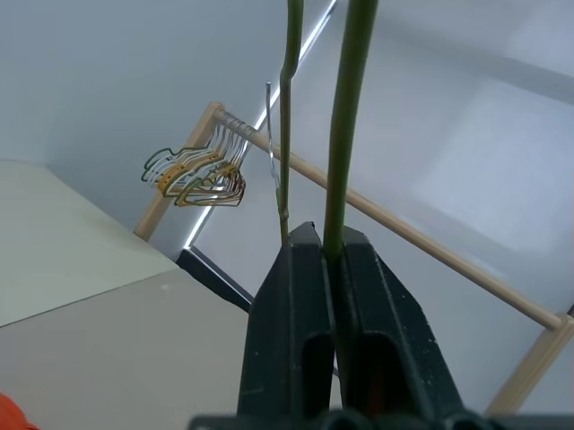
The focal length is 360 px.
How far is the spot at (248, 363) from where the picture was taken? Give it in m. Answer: 0.061 metres
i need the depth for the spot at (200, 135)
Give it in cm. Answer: 78.1 centimetres
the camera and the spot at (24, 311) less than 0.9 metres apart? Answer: Yes
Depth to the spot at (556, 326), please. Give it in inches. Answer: 23.5 inches
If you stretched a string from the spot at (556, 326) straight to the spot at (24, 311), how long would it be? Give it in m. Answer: 0.787 metres
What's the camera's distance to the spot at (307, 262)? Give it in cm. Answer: 7.2 centimetres
